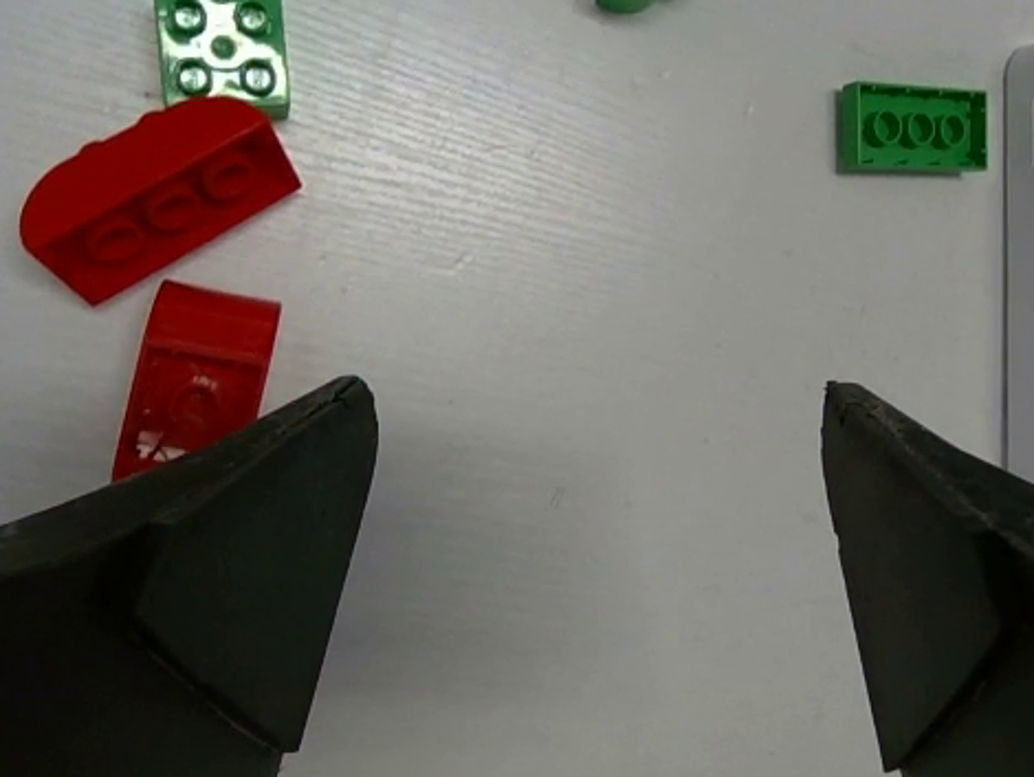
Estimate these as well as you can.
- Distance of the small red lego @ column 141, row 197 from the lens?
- It's 0.213 metres away.
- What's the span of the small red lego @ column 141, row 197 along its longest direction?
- It comes to about 0.063 metres.
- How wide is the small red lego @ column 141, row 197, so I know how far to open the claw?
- Best guess: 0.037 metres.
